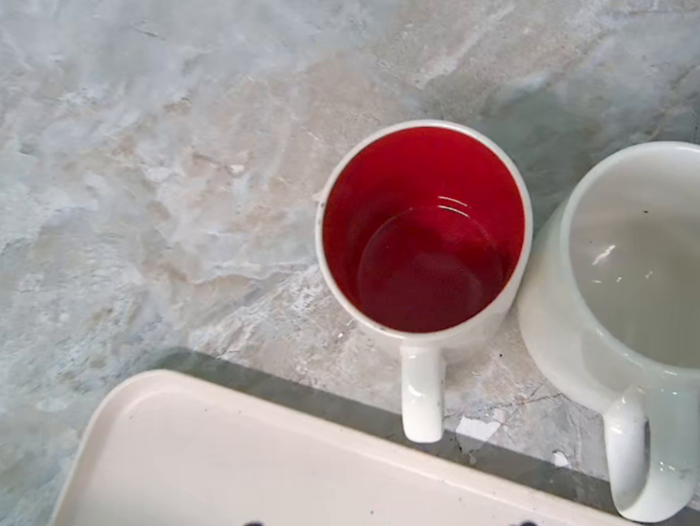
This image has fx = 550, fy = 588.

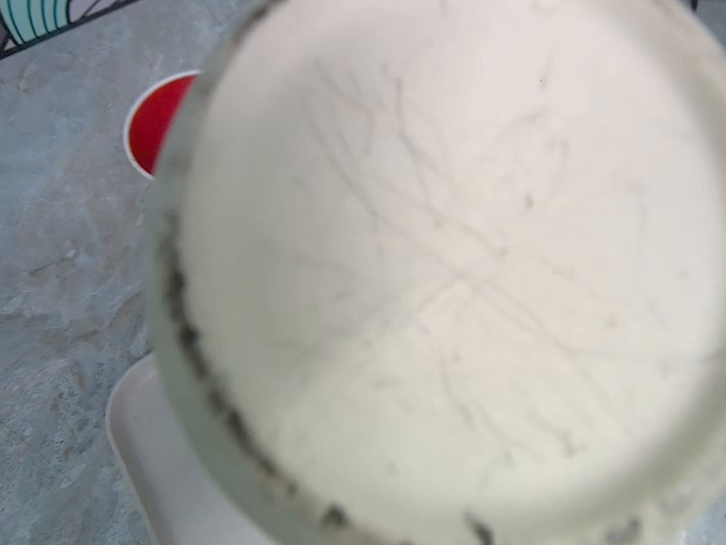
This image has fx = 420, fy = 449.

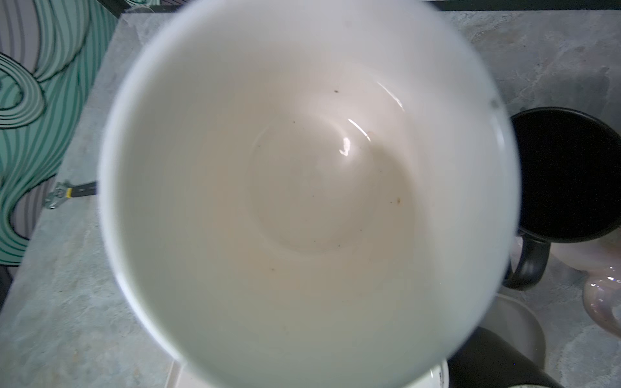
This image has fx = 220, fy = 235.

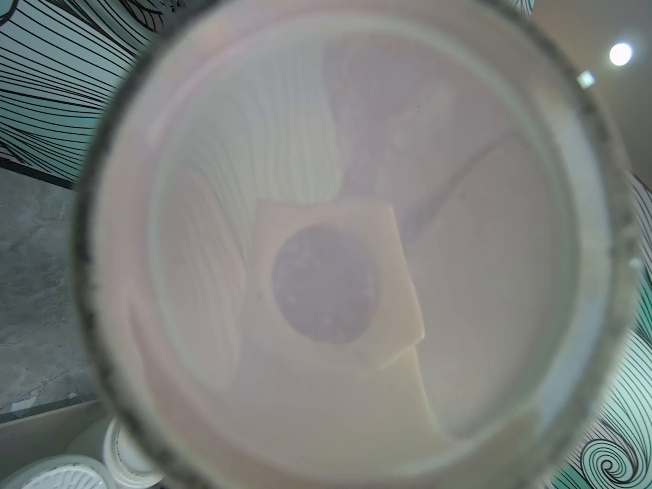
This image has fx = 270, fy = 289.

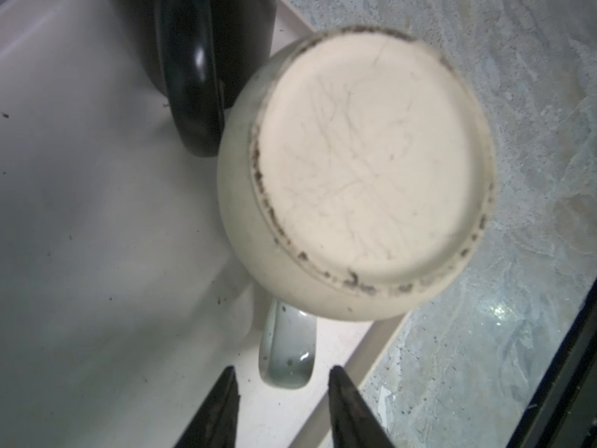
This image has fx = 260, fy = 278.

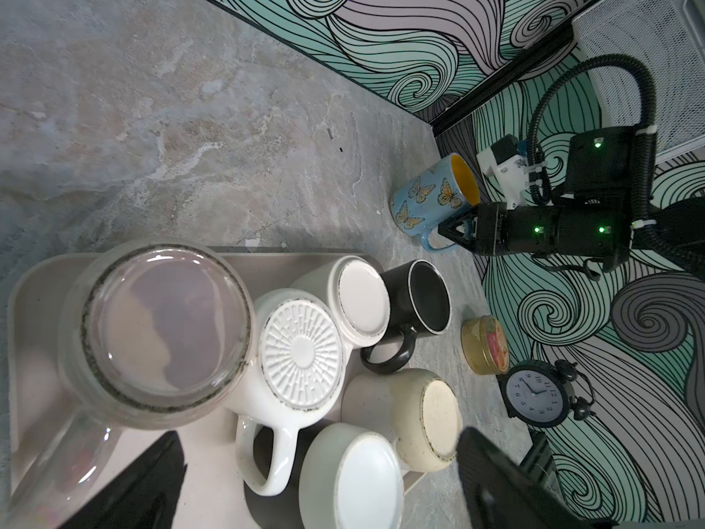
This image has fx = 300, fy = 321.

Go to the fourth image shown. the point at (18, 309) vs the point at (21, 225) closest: point at (18, 309)
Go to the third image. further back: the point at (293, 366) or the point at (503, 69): point at (503, 69)
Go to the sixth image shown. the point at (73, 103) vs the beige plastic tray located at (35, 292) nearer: beige plastic tray located at (35, 292)
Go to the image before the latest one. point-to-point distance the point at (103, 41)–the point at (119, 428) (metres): 0.201
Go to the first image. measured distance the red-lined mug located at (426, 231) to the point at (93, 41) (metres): 0.261
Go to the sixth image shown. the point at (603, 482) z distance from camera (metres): 0.637
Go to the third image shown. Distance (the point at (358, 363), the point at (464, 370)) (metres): 0.167
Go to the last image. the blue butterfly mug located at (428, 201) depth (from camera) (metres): 0.476
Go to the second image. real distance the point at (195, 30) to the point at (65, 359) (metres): 0.299
